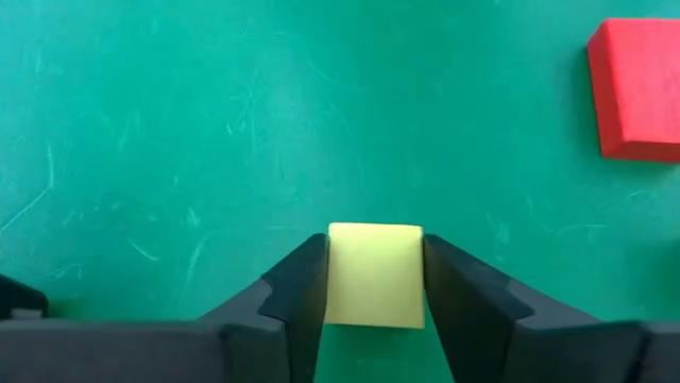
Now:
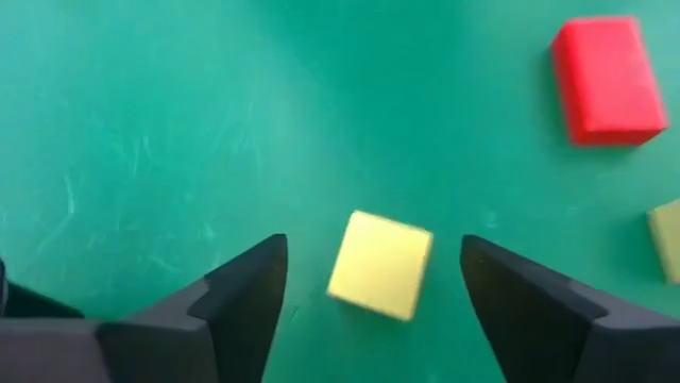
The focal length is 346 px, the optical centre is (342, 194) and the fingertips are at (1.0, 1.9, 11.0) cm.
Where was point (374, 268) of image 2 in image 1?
[370, 276]
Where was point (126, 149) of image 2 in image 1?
[116, 124]
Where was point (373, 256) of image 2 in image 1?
[369, 262]
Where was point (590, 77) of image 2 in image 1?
[629, 81]
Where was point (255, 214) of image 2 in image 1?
[244, 203]
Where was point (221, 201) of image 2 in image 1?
[209, 187]
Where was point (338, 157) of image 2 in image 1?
[339, 149]
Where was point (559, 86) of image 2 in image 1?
[591, 91]
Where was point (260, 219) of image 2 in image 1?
[249, 209]
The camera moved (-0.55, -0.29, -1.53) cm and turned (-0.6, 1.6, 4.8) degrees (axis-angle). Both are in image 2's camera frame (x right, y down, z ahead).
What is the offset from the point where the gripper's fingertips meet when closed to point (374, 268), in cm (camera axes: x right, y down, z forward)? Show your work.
Match in image 1: (370, 276)
Lens distortion: small
Without the rotation = (370, 276) rotated by (0.6, -1.6, -4.8) degrees = (367, 270)
Shift in x = 367 − 374 = -7 px, too small to triangulate
Estimated depth ≈ 13.1 cm
Right of the camera = (x − centre x) × depth ÷ focal length = (374 − 342) × 13.1 ÷ 346 = 1.2 cm
Down from the camera = (y − centre y) × depth ÷ focal length = (268 − 194) × 13.1 ÷ 346 = 2.8 cm
From the fingertips = (right, down, depth) − fingertips = (1.2, 2.8, 13.1) − (1.0, 1.9, 11.0) = (0.2, 0.9, 2.1) cm
Would closing now pinch that exact spot? no
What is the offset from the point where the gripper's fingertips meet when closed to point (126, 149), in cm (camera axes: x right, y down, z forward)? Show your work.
Match in image 1: (116, 124)
Lens distortion: small
Without the rotation = (116, 124) rotated by (0.6, -1.6, -4.8) degrees = (96, 139)
Shift in x = 96 − 126 = -30 px
Pixels from centre = 96 − 342 = -246 px
Depth = (focal length × move right − pixels from centre × move ahead) ÷ shift = (346 × (-0.55) − (-246) × (-1.53)) ÷ (-30) = (-190.3 − 376.38) ÷ (-30) = -566.68 ÷ (-30) = 18.9 cm
Right of the camera = (x − centre x) × depth ÷ focal length = (126 − 342) × 18.9 ÷ 346 = -11.8 cm
Down from the camera = (y − centre y) × depth ÷ focal length = (149 − 194) × 18.9 ÷ 346 = -2.5 cm
From the fingertips = (right, down, depth) − fingertips = (-11.8, -2.5, 18.9) − (1.0, 1.9, 11.0) = (-12.8, -4.4, 7.9) cm
Would closing now pinch that exact spot? no
